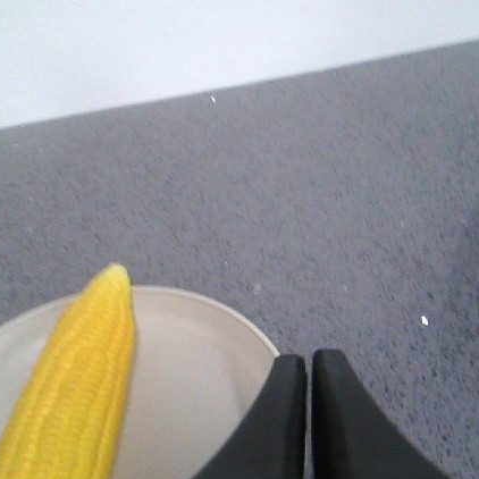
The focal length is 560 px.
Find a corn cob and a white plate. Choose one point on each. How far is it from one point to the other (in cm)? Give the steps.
Corn cob: pixel (47, 477), depth ≈ 23.1 cm
White plate: pixel (202, 360), depth ≈ 29.1 cm
Difference in the image plane ≈ 6.3 cm
Depth difference = 29.1 - 23.1 = 6.0 cm
Total distance = sqrt(difference in the image plane^2 + depth difference^2) = sqrt(6.3^2 + 6.0^2) = 8.7 cm
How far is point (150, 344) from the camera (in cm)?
29.9
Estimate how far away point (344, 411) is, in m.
0.091
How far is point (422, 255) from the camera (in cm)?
36.2
